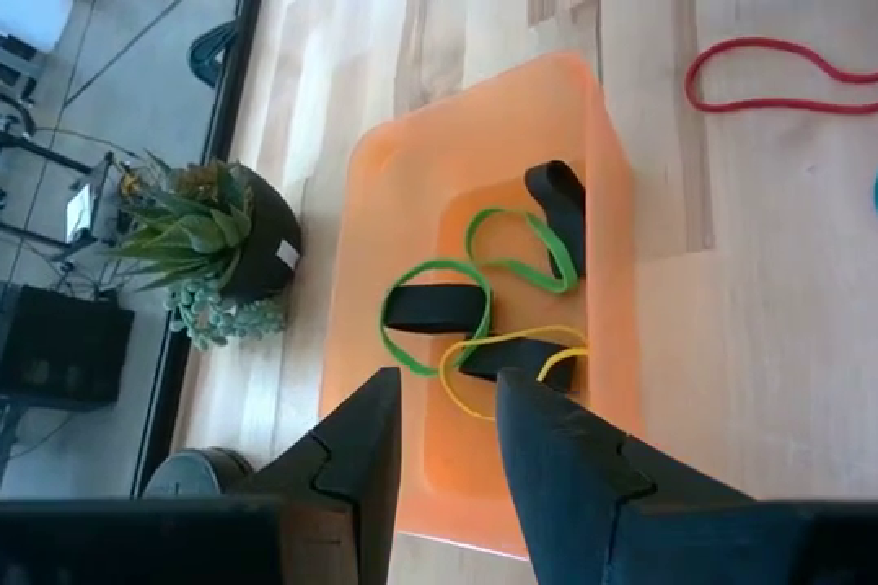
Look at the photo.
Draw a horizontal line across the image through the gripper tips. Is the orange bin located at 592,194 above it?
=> Yes.
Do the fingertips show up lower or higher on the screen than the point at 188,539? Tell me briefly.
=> In the image, the fingertips appear higher than the point at 188,539.
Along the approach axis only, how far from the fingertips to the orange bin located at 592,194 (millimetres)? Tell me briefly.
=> Around 84 mm forward.
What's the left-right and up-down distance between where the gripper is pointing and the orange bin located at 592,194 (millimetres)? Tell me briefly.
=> Move 54 mm right and 27 mm up to align with the orange bin located at 592,194.
